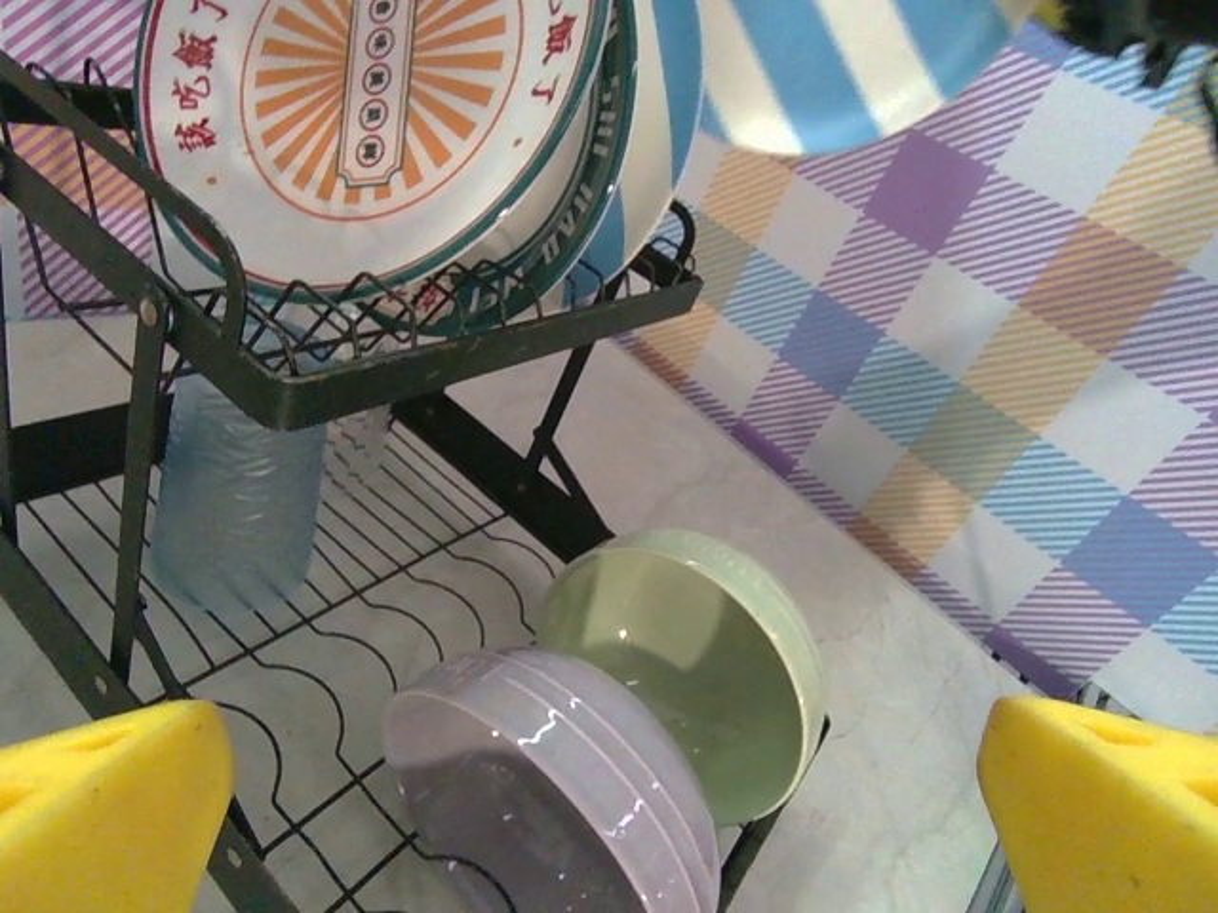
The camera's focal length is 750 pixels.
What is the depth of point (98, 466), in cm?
41.9
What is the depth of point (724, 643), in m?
0.408
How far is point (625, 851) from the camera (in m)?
0.231
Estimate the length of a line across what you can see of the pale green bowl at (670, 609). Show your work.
True size ≈ 13.9 cm
Edges: (597, 549), (807, 764)
Apparent size = sqrt((807 - 597)^2 + (764 - 549)^2) = 301 px
